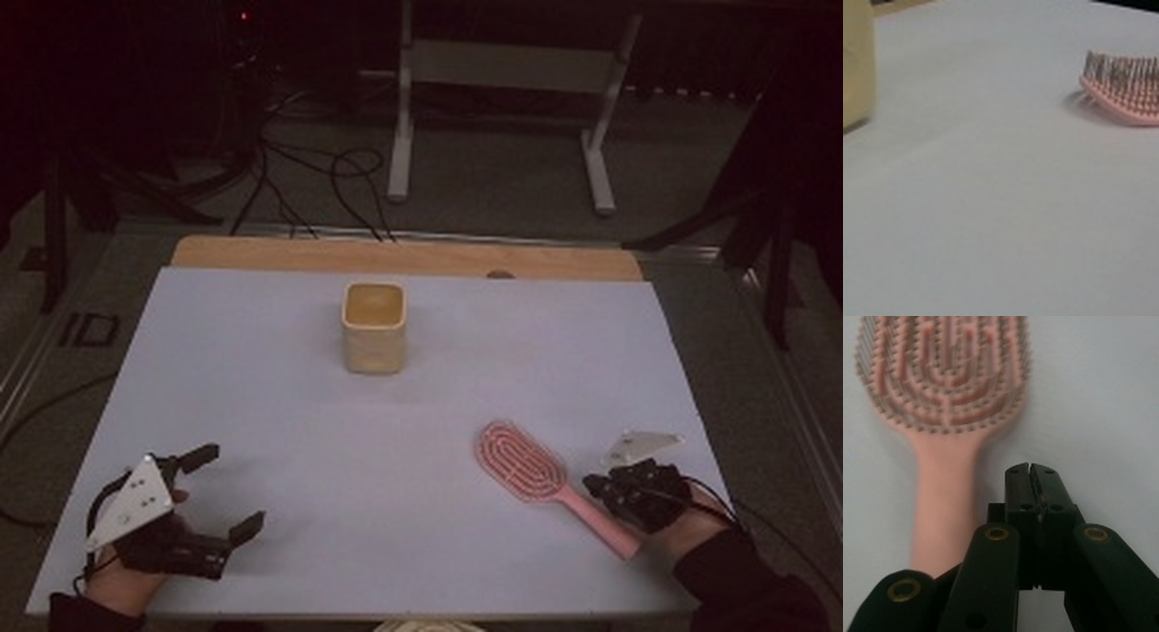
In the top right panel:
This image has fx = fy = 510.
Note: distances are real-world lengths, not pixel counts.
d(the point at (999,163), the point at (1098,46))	25.6 centimeters
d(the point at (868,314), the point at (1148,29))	48.0 centimeters
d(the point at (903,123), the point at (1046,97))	11.7 centimeters
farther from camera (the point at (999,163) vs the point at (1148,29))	the point at (1148,29)
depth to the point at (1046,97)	40.3 centimeters
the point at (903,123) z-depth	34.9 centimeters
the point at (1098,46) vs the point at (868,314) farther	the point at (1098,46)
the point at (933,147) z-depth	32.2 centimeters
